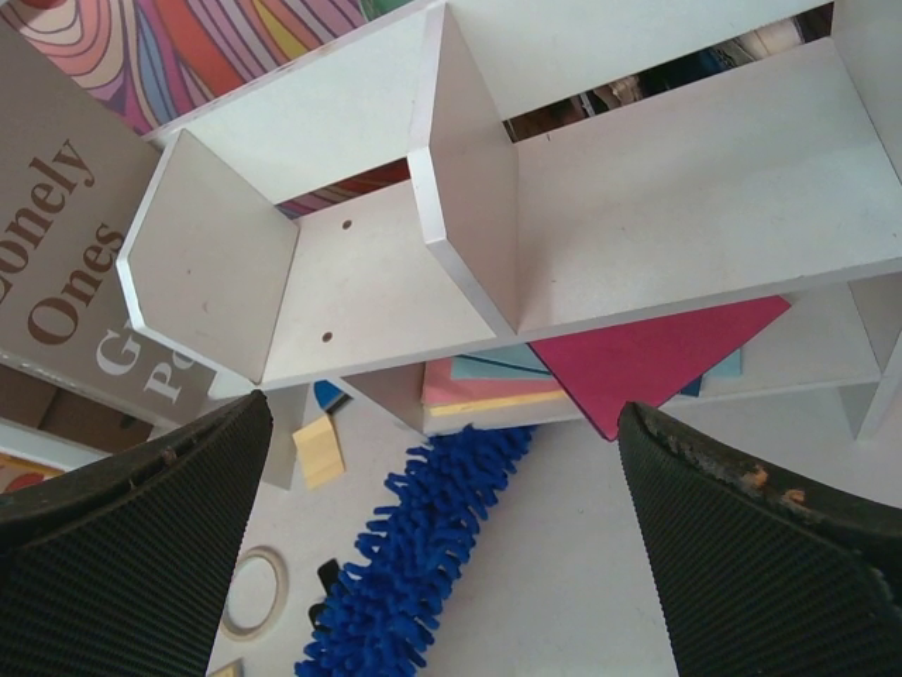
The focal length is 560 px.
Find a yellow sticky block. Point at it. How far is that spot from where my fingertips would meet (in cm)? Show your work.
Where the fingertips would meet: pixel (443, 409), depth ≈ 14.9 cm
Yellow sticky block: pixel (320, 459), depth ≈ 64.5 cm
Forward = object depth − fingertip depth = 64.5 − 14.9 = 49.6 cm
Right of the fingertips ≈ -14.8 cm
Down from the fingertips ≈ 11.5 cm
Straight-line distance = √(forward² + right² + down²) = √(49.6² + (-14.8)² + 11.5²) = 53.0 cm
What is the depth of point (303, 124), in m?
0.35
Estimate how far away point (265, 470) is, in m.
0.63
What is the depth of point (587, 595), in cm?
45.9
